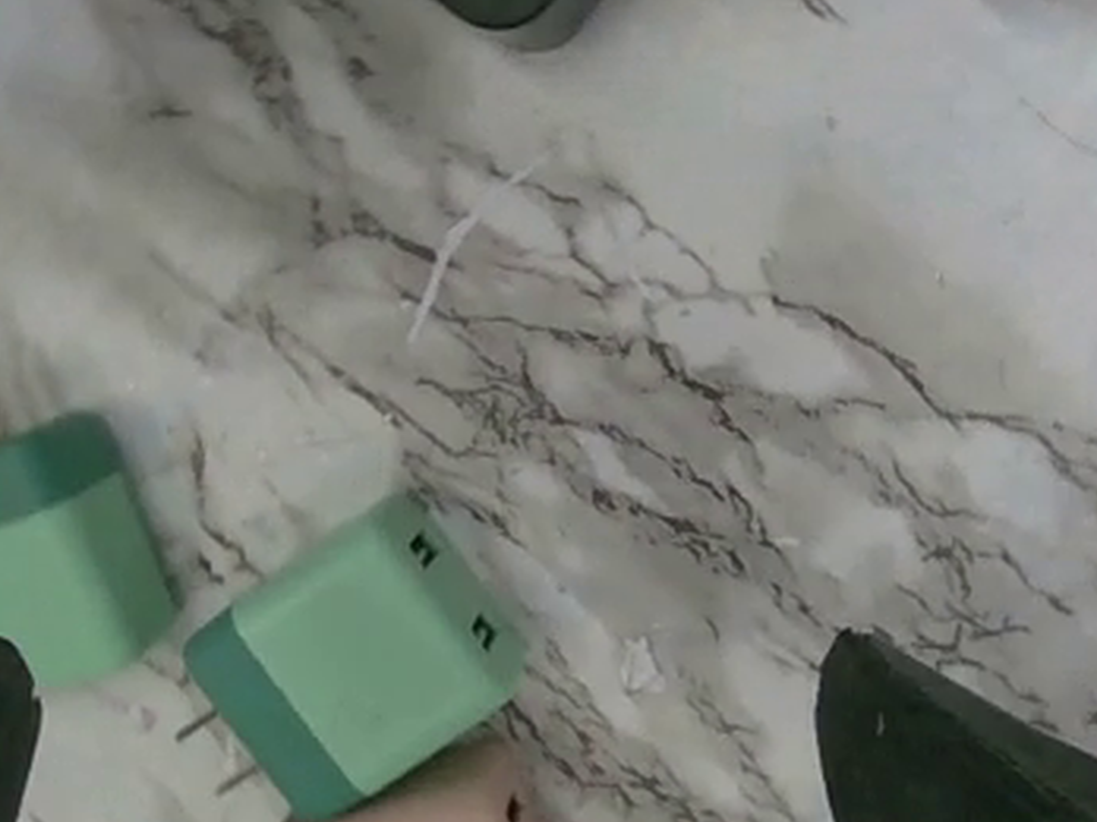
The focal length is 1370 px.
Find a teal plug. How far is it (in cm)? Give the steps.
Location: (360, 656)
Edge pixels: (240, 742), (478, 576)
Apparent span = sqrt((478 - 240)**2 + (742 - 576)**2) = 290 px
Actual span ~ 5.1 cm
Distance = focal length * actual span / apparent span = 1370 * 5.1 / 290 = 24.1 cm
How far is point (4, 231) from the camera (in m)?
0.255
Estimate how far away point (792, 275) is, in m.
0.229
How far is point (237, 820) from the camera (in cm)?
27.6
